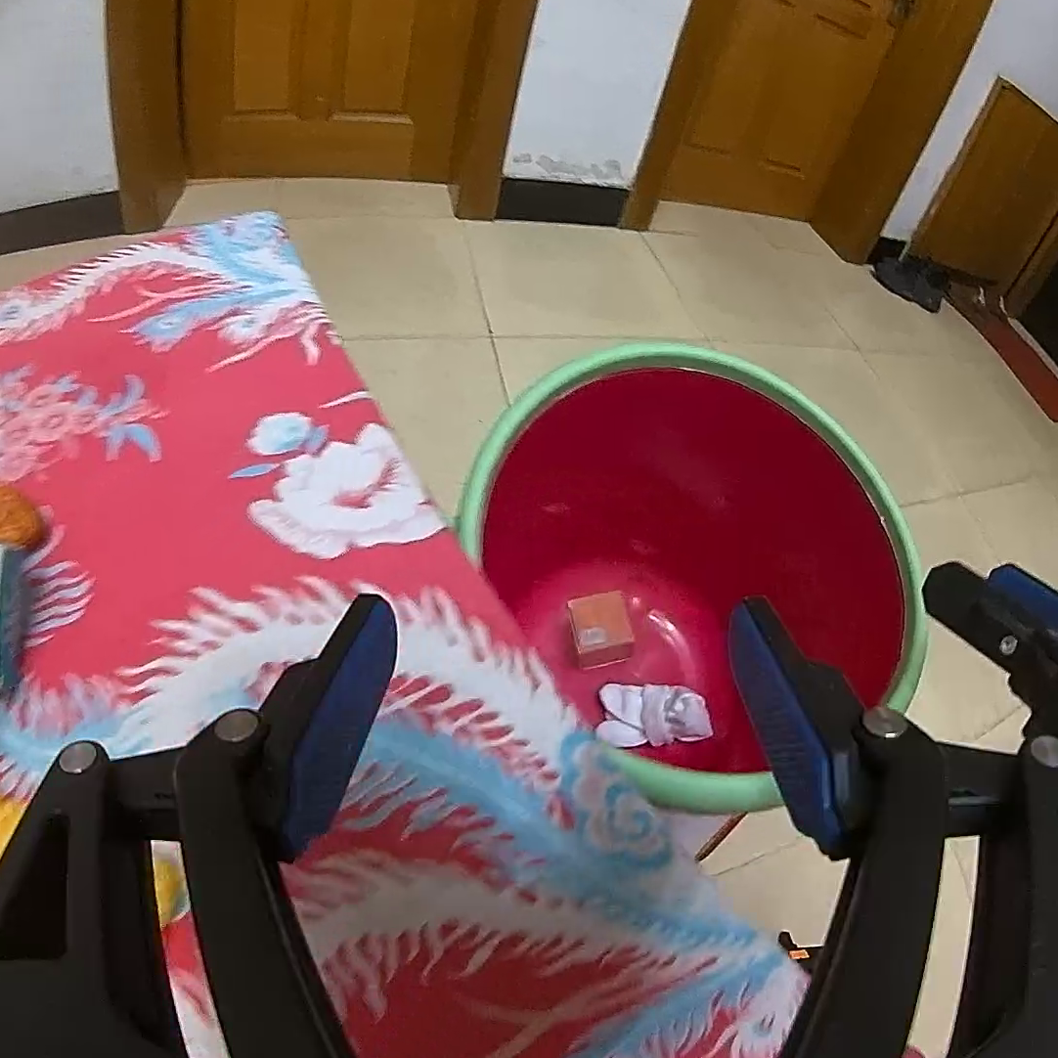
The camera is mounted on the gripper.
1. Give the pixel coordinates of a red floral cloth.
(166,487)
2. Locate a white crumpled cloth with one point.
(654,714)
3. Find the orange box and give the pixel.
(600,631)
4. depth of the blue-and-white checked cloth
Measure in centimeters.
The camera can't see the blue-and-white checked cloth from here.
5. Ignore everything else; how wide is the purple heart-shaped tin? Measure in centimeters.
This photo doesn't show any purple heart-shaped tin.
